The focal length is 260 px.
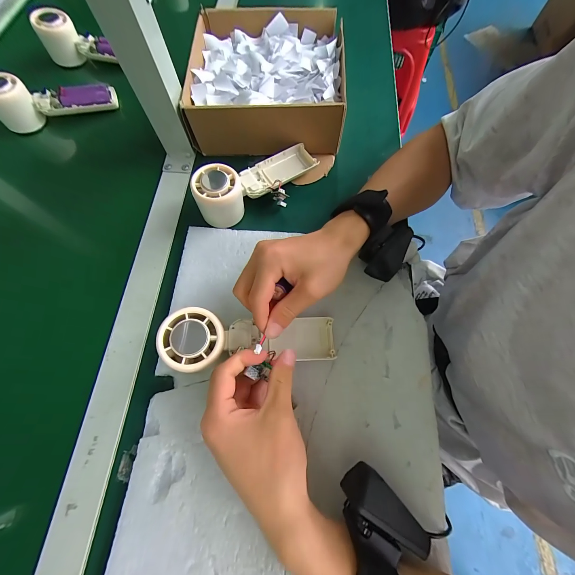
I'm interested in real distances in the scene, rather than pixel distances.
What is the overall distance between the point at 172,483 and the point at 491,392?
0.299 meters

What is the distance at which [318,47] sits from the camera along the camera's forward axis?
0.388m

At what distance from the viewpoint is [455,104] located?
1.638 m

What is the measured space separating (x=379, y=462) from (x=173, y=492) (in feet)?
0.618

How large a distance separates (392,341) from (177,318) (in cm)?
21.6

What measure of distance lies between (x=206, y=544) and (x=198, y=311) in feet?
0.644

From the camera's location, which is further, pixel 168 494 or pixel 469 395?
pixel 469 395

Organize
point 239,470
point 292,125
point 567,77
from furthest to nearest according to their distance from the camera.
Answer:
point 292,125 → point 567,77 → point 239,470

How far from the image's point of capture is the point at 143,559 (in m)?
0.217

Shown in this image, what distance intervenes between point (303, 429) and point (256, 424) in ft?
0.270

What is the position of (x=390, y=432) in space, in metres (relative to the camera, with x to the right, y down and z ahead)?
(0.098, 0.139, 0.251)

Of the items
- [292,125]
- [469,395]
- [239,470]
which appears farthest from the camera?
[292,125]

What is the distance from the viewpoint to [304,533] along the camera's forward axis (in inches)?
6.43

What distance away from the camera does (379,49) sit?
58.7 cm

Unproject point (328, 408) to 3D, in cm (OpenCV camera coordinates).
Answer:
(4.0, 11.9, 25.9)

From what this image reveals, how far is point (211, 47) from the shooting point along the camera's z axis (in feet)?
1.254

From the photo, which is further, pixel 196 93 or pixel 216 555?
pixel 196 93

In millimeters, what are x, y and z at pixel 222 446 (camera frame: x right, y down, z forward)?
(-44, 107, 177)

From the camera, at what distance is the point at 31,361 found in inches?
21.16

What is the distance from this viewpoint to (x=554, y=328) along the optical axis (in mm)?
181

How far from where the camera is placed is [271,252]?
0.703 feet

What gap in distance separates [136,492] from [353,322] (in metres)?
0.257

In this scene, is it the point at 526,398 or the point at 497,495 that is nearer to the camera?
the point at 526,398
